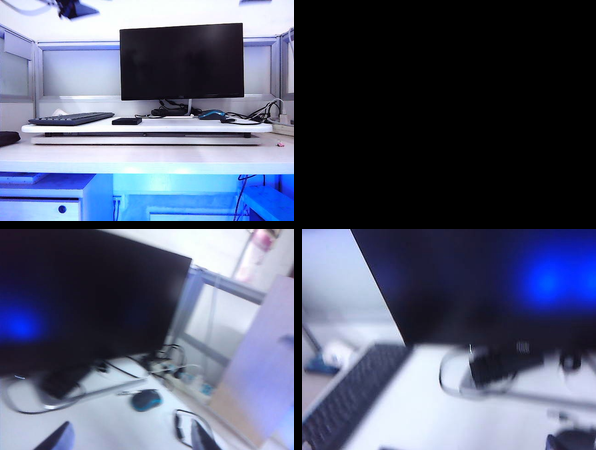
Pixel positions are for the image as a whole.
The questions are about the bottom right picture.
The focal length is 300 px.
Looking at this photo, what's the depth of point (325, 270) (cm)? 81.1 cm
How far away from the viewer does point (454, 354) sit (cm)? 74.2 cm
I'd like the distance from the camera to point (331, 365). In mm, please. 924 mm
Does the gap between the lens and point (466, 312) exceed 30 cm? yes
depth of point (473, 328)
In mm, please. 561 mm
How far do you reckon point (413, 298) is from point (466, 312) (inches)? 4.3 in
